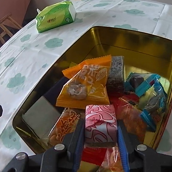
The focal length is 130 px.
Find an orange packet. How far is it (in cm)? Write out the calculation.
Pixel: (87, 86)
Edge pixels: (82, 108), (84, 60)
Apparent size = sqrt((84 - 82)^2 + (108 - 60)^2) = 48 px
Actual size: about 6.1 cm
Distance = focal length * actual size / apparent size = 130 * 6.1 / 48 = 16.5 cm
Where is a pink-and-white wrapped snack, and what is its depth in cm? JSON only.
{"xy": [100, 121], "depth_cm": 10.6}
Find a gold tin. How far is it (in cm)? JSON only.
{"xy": [145, 39], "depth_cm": 20.9}
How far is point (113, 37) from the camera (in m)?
0.24
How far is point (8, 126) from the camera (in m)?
0.20
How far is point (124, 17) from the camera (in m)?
0.34
